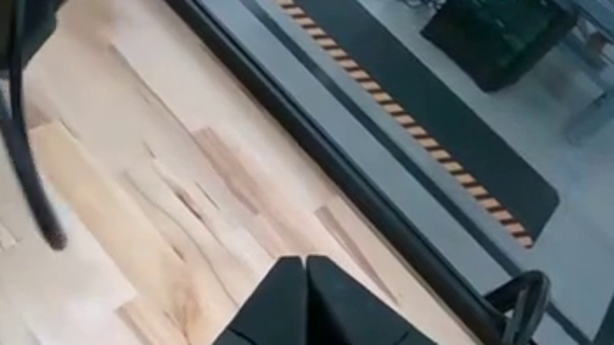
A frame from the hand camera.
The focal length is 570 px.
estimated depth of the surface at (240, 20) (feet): 7
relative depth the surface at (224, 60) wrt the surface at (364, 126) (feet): -5
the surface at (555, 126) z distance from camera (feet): 10
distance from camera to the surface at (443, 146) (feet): 8
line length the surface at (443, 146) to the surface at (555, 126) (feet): 3
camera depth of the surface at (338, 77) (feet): 7
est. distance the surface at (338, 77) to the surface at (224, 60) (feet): 6
